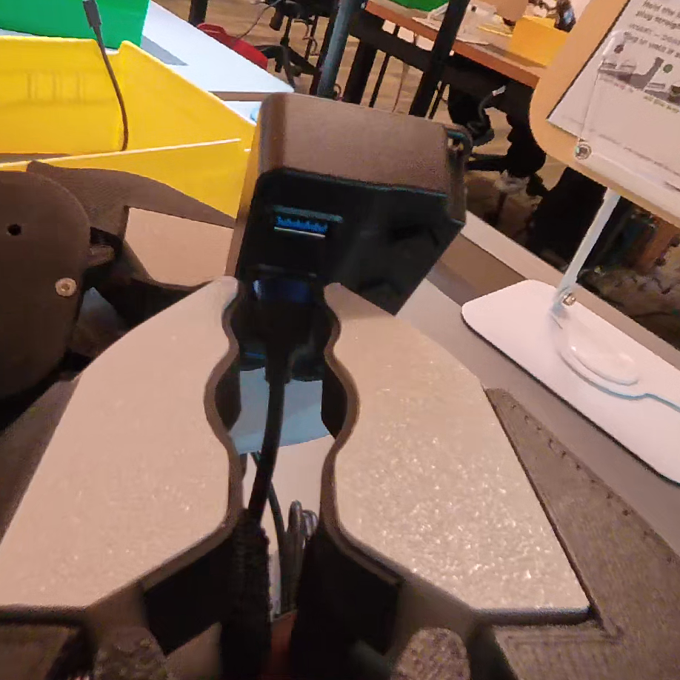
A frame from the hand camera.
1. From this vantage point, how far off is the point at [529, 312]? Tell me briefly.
The point at [529, 312] appears at a camera distance of 58.8 centimeters.
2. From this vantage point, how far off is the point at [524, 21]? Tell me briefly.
The point at [524, 21] appears at a camera distance of 184.4 centimeters.
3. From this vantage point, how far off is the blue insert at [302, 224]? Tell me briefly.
The blue insert at [302, 224] appears at a camera distance of 12.4 centimeters.
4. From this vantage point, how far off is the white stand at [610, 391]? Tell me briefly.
The white stand at [610, 391] appears at a camera distance of 52.2 centimeters.
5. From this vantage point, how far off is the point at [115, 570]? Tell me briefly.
The point at [115, 570] appears at a camera distance of 6.6 centimeters.
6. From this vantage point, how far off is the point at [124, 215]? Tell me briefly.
The point at [124, 215] appears at a camera distance of 18.3 centimeters.
